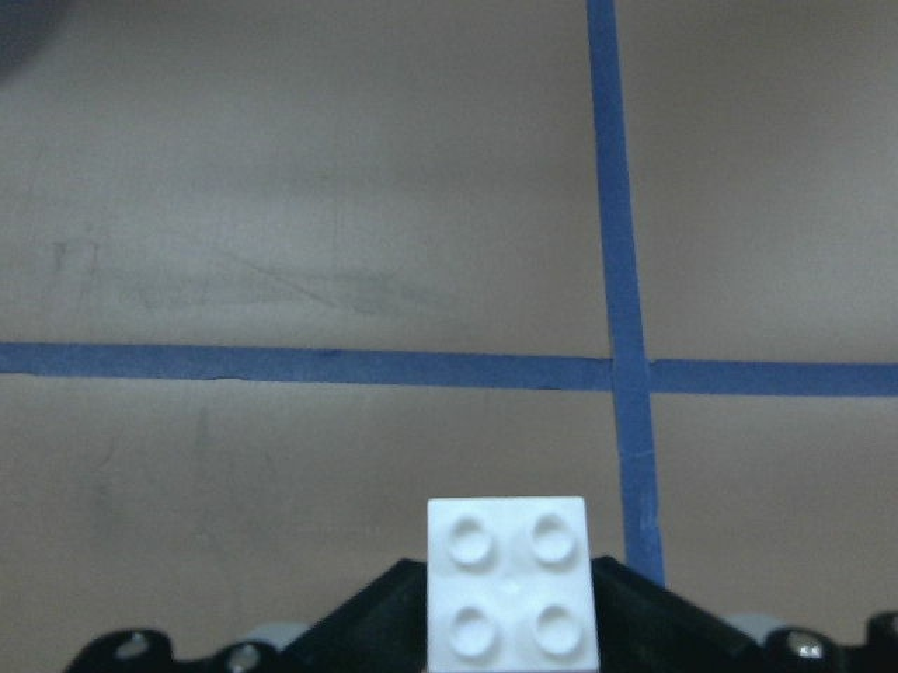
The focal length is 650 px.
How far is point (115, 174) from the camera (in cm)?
20.8
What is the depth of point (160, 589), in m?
0.17
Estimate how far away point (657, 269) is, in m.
0.20
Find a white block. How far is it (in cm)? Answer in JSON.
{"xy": [510, 575], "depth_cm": 11.7}
